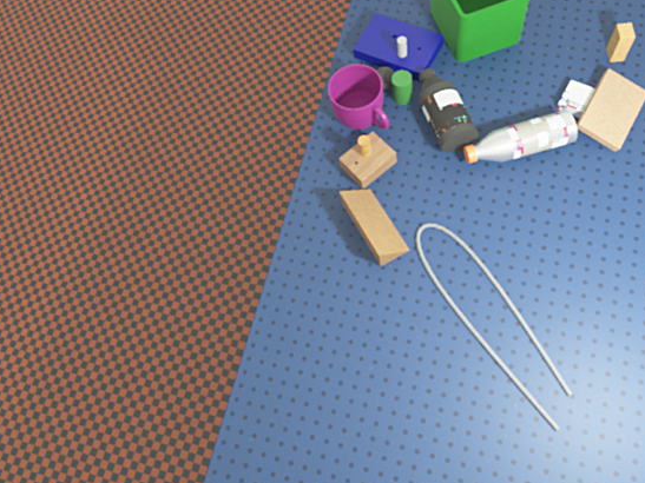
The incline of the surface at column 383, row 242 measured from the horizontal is 44°.
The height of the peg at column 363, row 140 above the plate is 4.1 centimeters.
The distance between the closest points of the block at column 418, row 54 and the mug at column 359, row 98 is 5.8 centimeters.
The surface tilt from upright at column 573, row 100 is 88°.
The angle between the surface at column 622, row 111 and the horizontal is 18°.
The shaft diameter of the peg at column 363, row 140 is 2.1 centimeters.
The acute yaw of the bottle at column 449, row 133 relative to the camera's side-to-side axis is 72°.
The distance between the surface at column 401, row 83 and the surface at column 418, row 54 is 9.6 centimeters.
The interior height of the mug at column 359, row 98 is 7.5 centimeters.
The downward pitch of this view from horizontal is 68°.
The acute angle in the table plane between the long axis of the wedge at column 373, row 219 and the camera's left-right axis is 62°.
